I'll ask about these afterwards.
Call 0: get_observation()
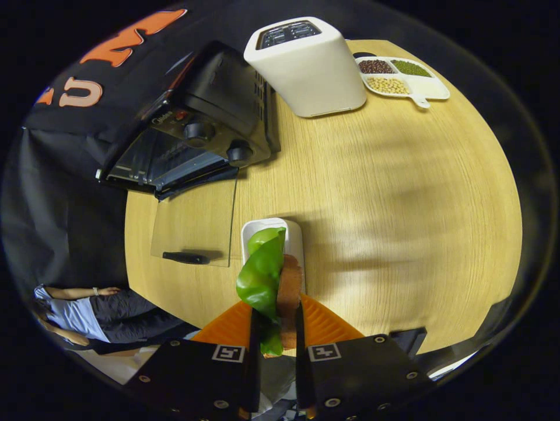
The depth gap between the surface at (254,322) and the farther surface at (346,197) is 15.4cm.
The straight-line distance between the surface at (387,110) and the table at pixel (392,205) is 18.1cm.
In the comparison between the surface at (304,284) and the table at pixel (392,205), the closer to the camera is the table at pixel (392,205).
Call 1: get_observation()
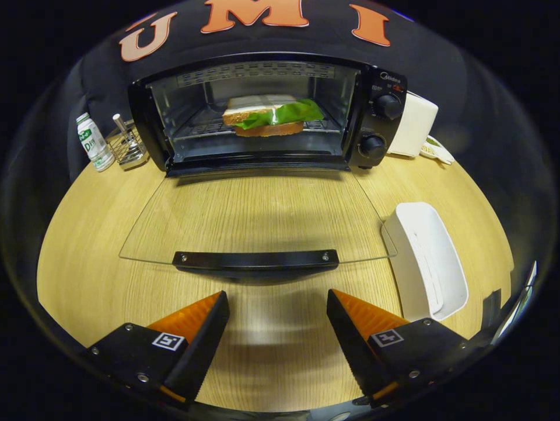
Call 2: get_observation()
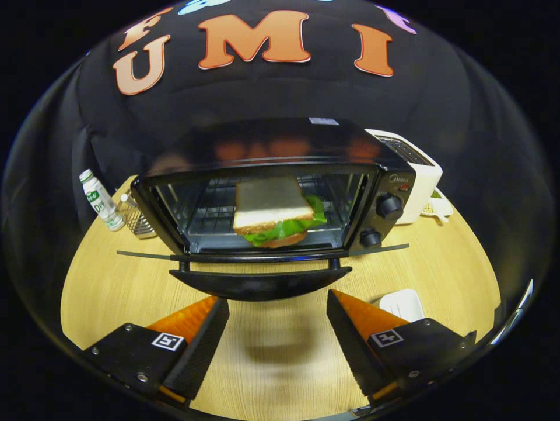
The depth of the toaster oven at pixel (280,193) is 25.9cm.
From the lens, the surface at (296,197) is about 24.9cm away.
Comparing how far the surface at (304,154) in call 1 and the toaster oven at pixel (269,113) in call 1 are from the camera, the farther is the surface at (304,154) in call 1.
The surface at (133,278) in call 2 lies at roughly 25.7cm from the camera.
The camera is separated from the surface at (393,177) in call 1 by 28.6cm.
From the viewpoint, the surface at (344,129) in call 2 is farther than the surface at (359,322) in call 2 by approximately 16.9cm.
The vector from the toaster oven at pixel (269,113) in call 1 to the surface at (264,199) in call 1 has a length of 11.9cm.
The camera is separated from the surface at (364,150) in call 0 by 24.5cm.
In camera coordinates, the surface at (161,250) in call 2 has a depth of 31.6cm.
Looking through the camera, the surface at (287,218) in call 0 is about 28.4cm away.
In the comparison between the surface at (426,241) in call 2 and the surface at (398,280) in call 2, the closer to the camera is the surface at (398,280) in call 2.
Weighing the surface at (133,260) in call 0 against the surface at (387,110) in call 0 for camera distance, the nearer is the surface at (387,110) in call 0.
